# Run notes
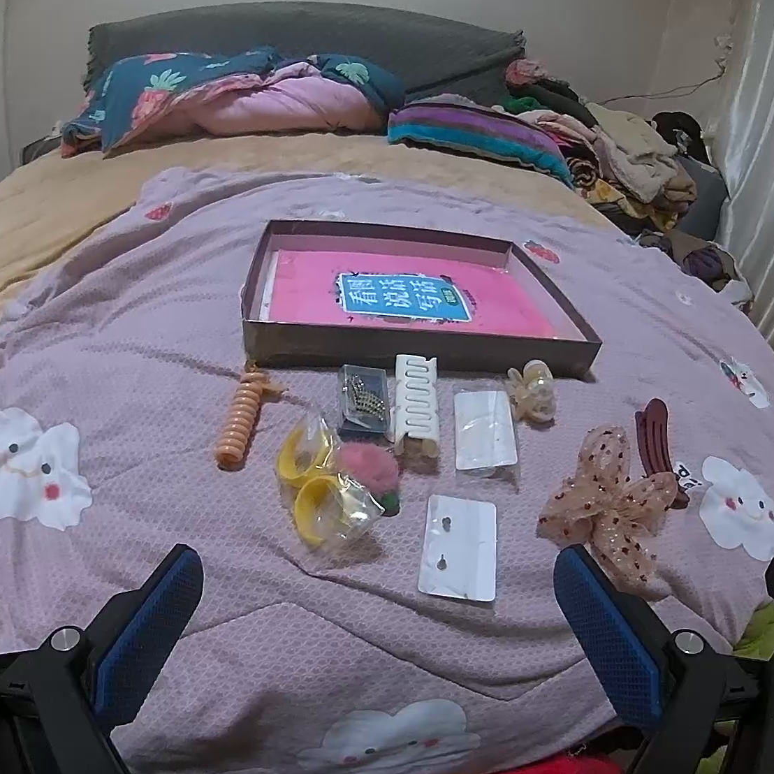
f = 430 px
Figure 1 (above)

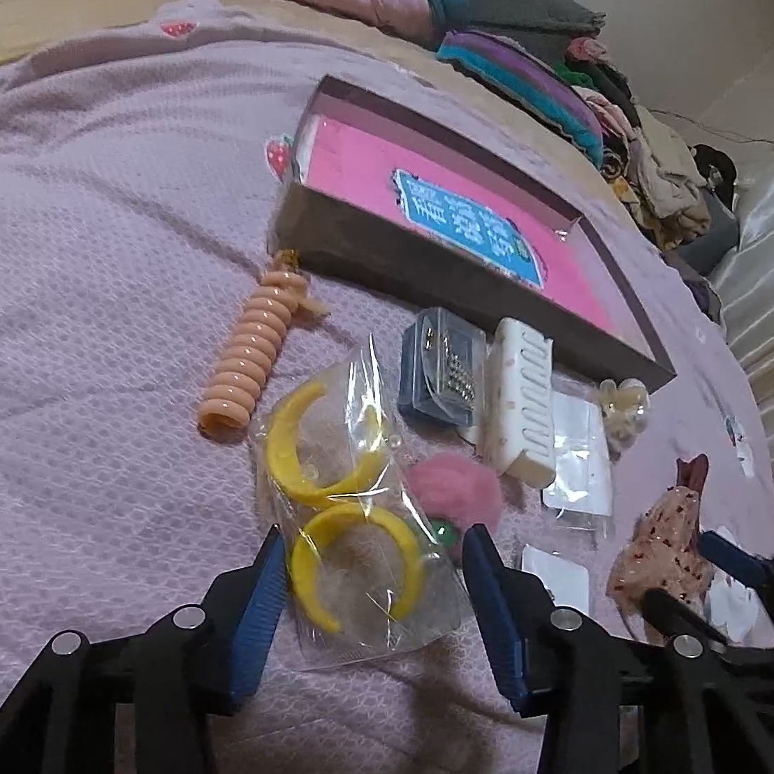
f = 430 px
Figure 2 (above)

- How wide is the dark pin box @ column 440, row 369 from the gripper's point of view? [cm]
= 3.5
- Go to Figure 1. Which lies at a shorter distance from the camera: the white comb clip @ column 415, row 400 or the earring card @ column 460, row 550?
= earring card
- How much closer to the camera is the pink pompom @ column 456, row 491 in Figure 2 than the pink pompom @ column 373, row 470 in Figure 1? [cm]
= 9.9
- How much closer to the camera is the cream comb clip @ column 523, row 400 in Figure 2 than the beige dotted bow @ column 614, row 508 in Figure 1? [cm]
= 7.1
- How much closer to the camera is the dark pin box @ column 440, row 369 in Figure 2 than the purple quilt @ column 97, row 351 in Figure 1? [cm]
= 12.8
